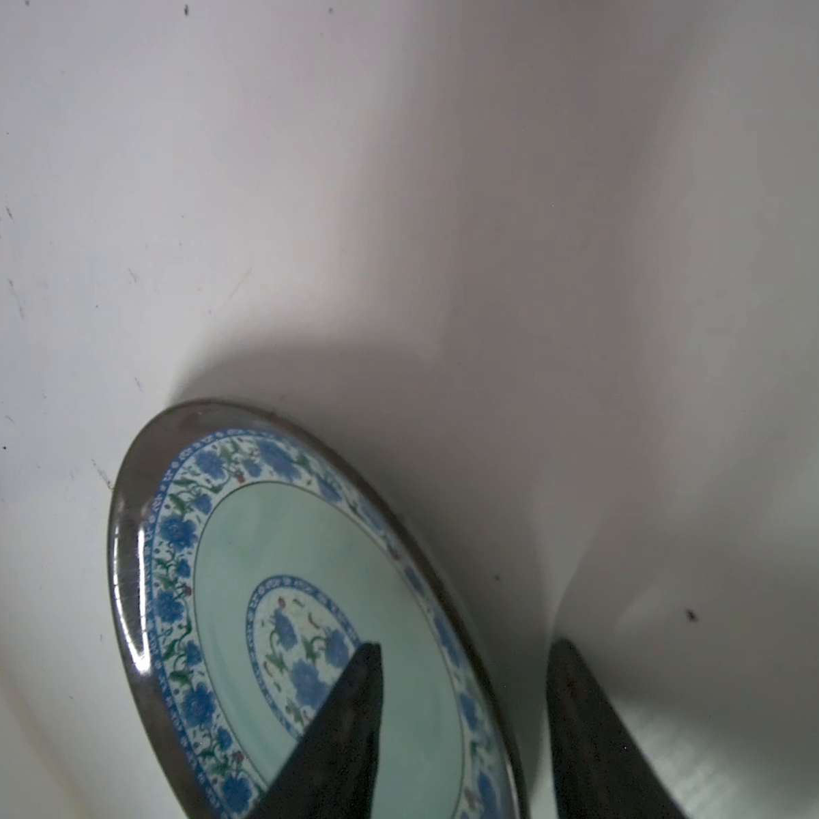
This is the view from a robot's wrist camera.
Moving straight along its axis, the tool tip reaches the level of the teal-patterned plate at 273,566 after 4cm.
